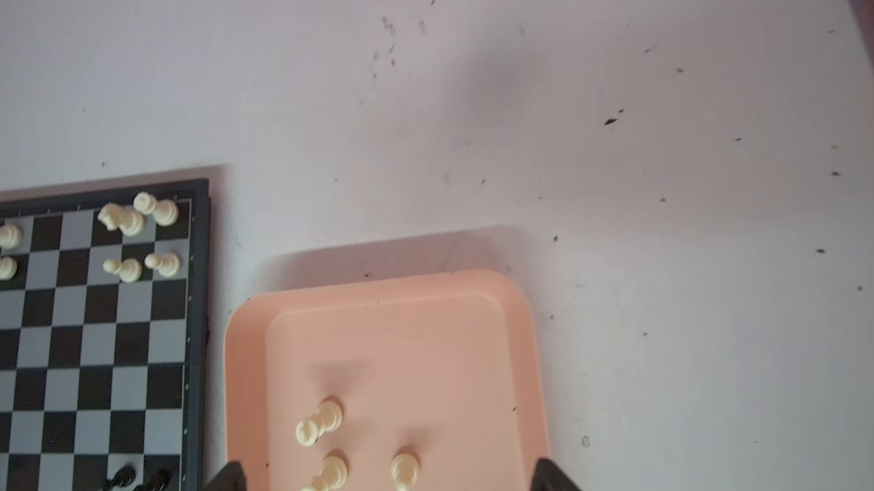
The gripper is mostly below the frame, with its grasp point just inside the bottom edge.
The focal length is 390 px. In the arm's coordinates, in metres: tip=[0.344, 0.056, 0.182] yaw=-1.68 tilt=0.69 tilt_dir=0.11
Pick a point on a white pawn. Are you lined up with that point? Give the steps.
White pawn: pixel (333, 474)
Where the gripper would land if it went straight down: (425, 396)
Offset right in the image ~ -0.060 m
Offset up in the image ~ -0.044 m
Image right, in the arm's axes = (cos(yaw), sin(yaw)) = (cos(-1.68), sin(-1.68)) = (-0.109, -0.994)
Image up, in the arm's axes = (-sin(yaw), cos(yaw)) = (0.994, -0.109)
Move = offset right * image right + offset up * image up = -0.060 * (-0.109, -0.994) + (-0.044) * (0.994, -0.109) = (-0.037, 0.064) m
New position = tip + move = (0.344, 0.056) + (-0.037, 0.064) = (0.307, 0.120) m
Distance to move = sqrt((-0.037)**2 + 0.064**2) = 0.074 m
Lined up (within 0.02 m)? 0.074 >= 0.02, so no
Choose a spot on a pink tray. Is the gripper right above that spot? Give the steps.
Pink tray: pixel (421, 350)
Where the gripper would land if it went straight down: (425, 396)
Offset right in the image ~ -0.003 m
Offset up in the image ~ 0.028 m
Image right, in the arm's axes = (cos(yaw), sin(yaw)) = (cos(-1.68), sin(-1.68)) = (-0.109, -0.994)
Image up, in the arm's axes = (-sin(yaw), cos(yaw)) = (0.994, -0.109)
Move = offset right * image right + offset up * image up = -0.003 * (-0.109, -0.994) + 0.028 * (0.994, -0.109) = (0.028, 0.000) m
New position = tip + move = (0.344, 0.056) + (0.028, 0.000) = (0.372, 0.056) m
Distance to move = sqrt(0.028**2 + 0.000**2) = 0.028 m
Lined up (within 0.02 m)? 0.028 >= 0.02, so no
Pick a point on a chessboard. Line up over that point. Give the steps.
Chessboard: pixel (58, 372)
Where the gripper would land if it went straight down: (425, 396)
Offset right in the image ~ -0.266 m
Offset up in the image ~ 0.014 m
Image right, in the arm's axes = (cos(yaw), sin(yaw)) = (cos(-1.68), sin(-1.68)) = (-0.109, -0.994)
Image up, in the arm's axes = (-sin(yaw), cos(yaw)) = (0.994, -0.109)
Move = offset right * image right + offset up * image up = -0.266 * (-0.109, -0.994) + 0.014 * (0.994, -0.109) = (0.043, 0.263) m
New position = tip + move = (0.344, 0.056) + (0.043, 0.263) = (0.387, 0.319) m
Distance to move = sqrt(0.043**2 + 0.263**2) = 0.266 m
Lined up already (within 0.02 m)? 0.266 >= 0.02, so no
